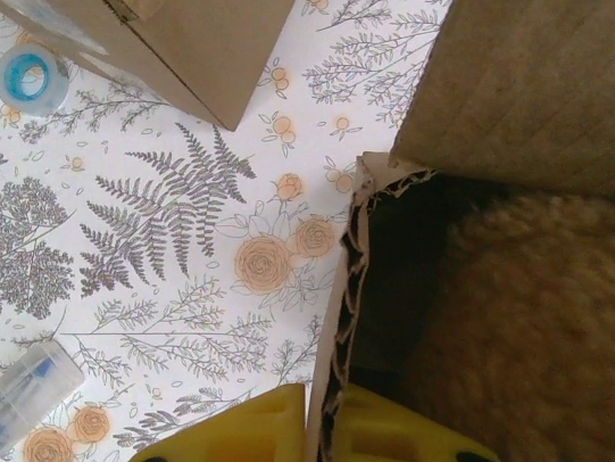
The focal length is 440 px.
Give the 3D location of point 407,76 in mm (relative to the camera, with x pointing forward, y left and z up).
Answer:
(312, -70, 107)

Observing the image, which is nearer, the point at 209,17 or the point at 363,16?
the point at 209,17

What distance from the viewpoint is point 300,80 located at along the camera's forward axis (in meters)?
0.319

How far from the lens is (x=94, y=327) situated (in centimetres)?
32.4

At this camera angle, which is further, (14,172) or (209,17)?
(14,172)

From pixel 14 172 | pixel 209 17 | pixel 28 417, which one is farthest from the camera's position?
pixel 14 172

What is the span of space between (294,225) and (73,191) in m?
0.170

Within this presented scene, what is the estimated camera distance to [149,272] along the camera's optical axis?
32.2 cm

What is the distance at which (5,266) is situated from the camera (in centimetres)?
33.2

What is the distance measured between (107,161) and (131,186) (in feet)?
0.088

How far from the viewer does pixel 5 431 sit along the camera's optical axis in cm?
30.6

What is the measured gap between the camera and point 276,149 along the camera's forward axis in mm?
318

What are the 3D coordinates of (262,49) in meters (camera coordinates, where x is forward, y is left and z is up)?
(0.297, 0.030, 0.121)

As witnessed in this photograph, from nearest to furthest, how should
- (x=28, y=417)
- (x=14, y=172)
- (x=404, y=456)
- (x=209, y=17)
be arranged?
1. (x=404, y=456)
2. (x=209, y=17)
3. (x=28, y=417)
4. (x=14, y=172)

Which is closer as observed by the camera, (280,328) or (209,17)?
(209,17)

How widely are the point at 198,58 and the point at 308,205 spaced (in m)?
0.129

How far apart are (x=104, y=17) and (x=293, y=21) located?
0.186m

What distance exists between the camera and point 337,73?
1.039 ft

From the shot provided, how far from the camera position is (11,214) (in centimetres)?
33.3

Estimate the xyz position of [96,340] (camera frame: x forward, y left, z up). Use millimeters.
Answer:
(323, 157, -81)

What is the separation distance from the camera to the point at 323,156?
315 millimetres

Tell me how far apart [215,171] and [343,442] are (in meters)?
0.274

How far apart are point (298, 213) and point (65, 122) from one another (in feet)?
0.627
